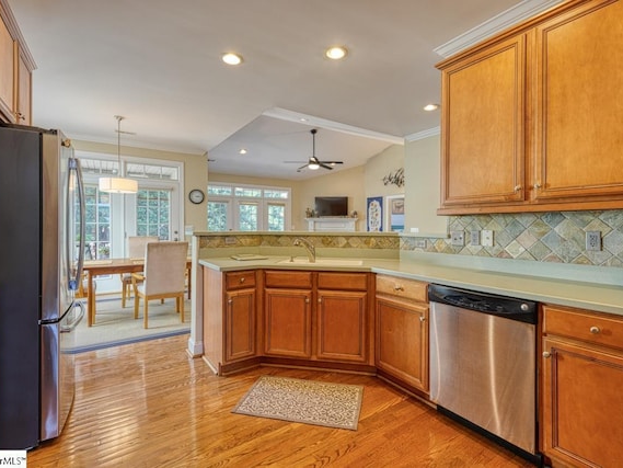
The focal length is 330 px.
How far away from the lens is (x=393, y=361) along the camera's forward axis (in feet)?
7.42

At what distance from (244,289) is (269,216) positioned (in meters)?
7.91

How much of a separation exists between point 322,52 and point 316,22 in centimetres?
37

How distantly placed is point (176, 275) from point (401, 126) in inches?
137

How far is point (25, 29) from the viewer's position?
2.31 metres

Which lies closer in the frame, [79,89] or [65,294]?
[65,294]

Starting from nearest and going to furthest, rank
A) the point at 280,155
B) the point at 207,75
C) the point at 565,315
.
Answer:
the point at 565,315 < the point at 207,75 < the point at 280,155

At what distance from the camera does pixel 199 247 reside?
295 cm

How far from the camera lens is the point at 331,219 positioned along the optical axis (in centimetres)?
981

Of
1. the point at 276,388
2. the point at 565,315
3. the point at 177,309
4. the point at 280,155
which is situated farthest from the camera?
the point at 280,155

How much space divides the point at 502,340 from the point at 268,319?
1.65 metres

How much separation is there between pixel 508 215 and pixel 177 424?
2.46 meters

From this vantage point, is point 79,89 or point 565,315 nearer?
point 565,315

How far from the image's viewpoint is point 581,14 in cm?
158

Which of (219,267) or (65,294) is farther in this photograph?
(219,267)

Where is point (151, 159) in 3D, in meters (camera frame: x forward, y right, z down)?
(5.72, -2.74, -1.28)

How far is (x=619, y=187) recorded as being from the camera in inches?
57.8

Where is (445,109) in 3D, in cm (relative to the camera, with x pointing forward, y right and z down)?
(221, 92, -86)

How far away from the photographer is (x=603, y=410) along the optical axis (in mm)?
1289

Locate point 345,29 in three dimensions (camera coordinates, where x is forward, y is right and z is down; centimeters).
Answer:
(222, 23, -139)

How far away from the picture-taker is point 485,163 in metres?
1.98

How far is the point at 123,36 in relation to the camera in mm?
2372

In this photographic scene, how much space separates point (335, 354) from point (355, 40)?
233cm
